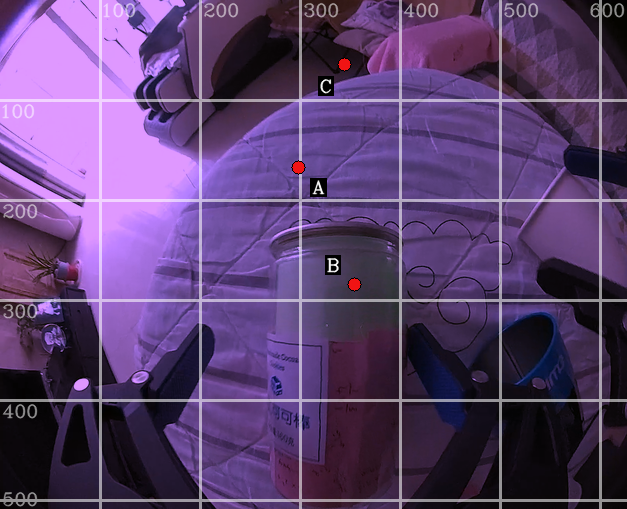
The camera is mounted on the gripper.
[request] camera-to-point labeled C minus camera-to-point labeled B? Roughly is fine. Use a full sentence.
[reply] How much farther the point labeled C is than the point labeled B from the camera: 105 centimetres.
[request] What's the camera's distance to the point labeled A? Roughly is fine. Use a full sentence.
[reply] The point labeled A has a depth from the camera of 17 centimetres.
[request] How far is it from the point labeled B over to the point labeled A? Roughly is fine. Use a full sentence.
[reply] In the real scene, the point labeled B and the point labeled A are separated by 12 centimetres, point to point.
